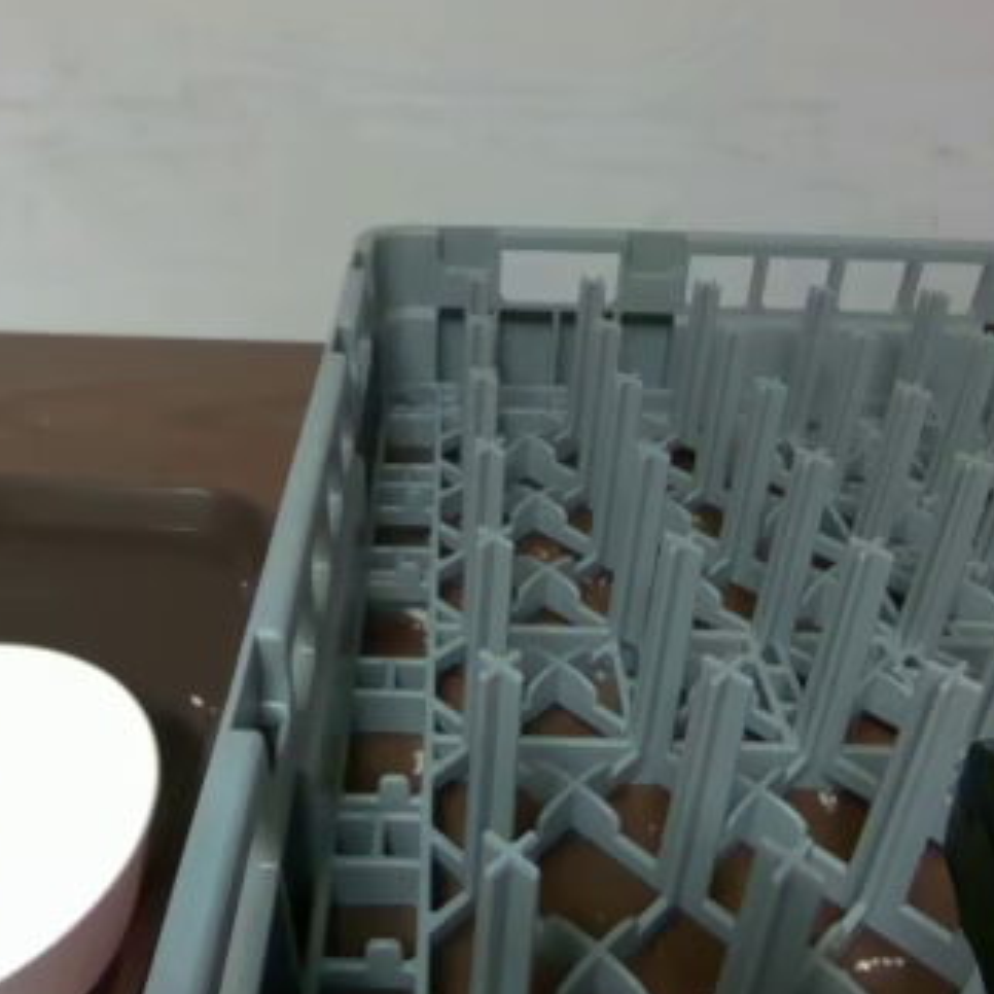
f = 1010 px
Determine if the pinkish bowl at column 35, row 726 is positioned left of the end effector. yes
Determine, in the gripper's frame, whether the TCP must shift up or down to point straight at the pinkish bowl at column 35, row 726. down
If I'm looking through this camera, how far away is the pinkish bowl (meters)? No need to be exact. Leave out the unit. 0.29
